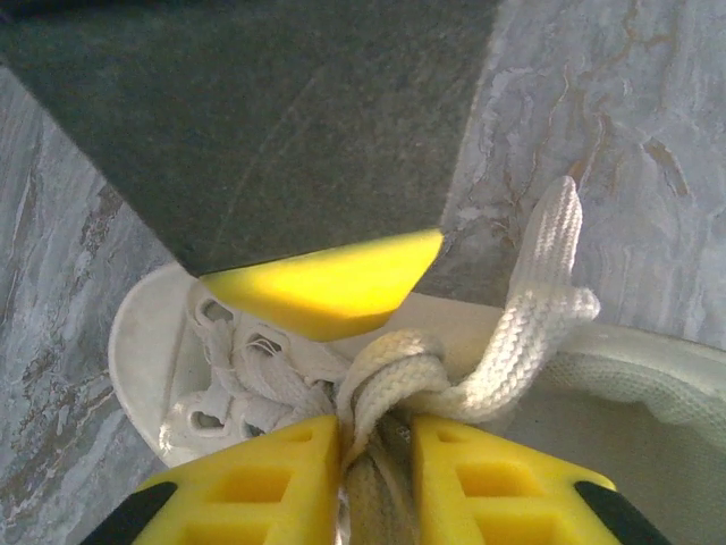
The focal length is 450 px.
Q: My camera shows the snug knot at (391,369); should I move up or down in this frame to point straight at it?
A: Up
